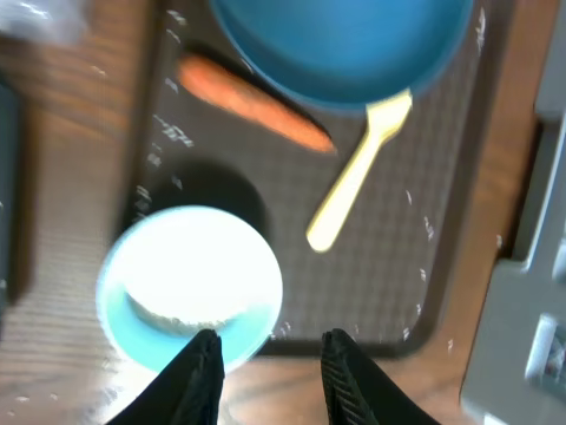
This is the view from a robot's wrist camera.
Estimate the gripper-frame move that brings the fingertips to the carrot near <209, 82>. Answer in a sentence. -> The fingertips need to go 4.0 centimeters to the left, 3.8 centimeters up and 20.3 centimeters forward.
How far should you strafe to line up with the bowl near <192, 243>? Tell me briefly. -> Roughly 5.6 centimeters to the left for the bowl near <192, 243>.
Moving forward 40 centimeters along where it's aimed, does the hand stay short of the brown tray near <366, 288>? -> no
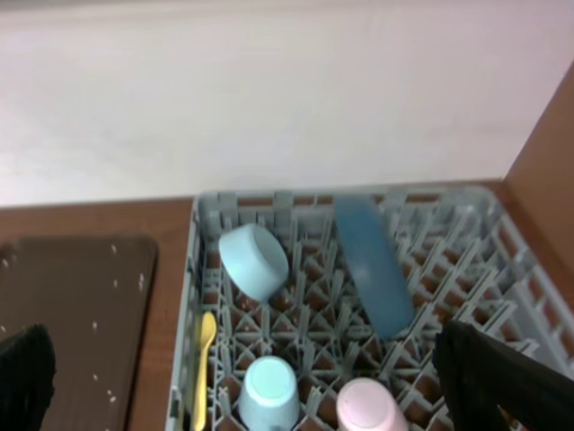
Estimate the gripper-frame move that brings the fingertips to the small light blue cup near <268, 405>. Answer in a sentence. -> The fingertips need to go 3.2 centimeters to the right, 28.7 centimeters down and 22.0 centimeters forward.
